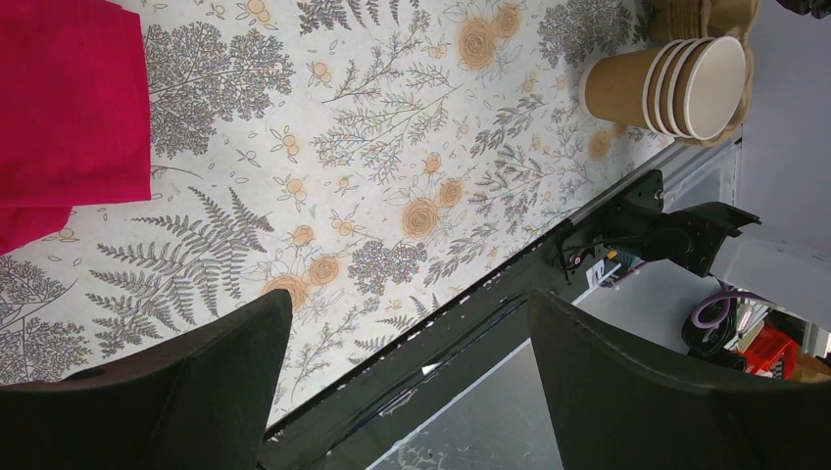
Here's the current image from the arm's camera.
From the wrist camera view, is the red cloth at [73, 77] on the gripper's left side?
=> Yes.
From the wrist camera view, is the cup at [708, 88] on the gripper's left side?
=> No.
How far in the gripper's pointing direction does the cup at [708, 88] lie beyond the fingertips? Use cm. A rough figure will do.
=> Close to 26 centimetres.
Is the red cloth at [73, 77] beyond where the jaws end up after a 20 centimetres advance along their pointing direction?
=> No.
